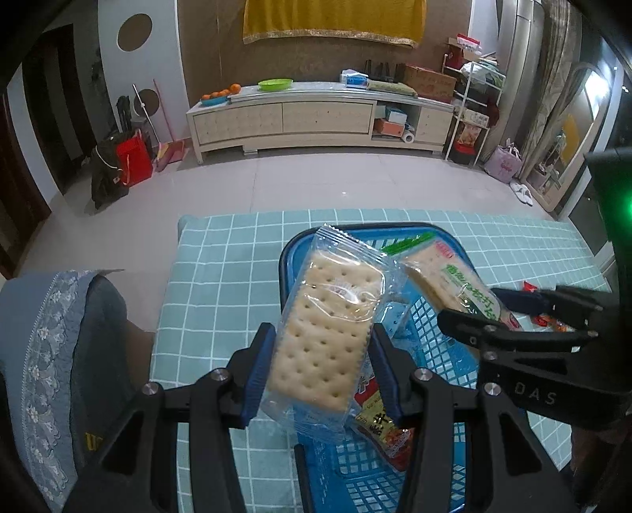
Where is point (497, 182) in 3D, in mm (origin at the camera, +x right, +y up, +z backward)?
(1339, 631, -1392)

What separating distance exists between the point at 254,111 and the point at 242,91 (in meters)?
0.180

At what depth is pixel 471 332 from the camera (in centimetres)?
11.4

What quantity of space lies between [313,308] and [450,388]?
0.071 metres

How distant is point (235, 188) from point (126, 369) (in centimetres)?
100.3

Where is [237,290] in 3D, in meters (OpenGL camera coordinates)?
(-0.114, -0.034, -0.323)

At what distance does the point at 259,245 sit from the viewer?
37.4cm

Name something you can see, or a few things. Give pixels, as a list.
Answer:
- clear cracker pack (324, 328)

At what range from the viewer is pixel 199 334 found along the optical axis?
27.7 centimetres

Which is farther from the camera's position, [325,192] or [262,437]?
[325,192]

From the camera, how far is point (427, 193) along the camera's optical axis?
1.191m

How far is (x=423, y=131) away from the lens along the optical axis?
132.1 centimetres

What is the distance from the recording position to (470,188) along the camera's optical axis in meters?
1.276

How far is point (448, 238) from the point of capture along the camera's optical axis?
22.0cm

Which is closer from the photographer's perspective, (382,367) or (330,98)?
(382,367)

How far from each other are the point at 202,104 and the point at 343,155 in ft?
3.034

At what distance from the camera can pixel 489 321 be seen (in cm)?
11.3

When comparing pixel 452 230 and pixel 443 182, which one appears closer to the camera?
pixel 452 230
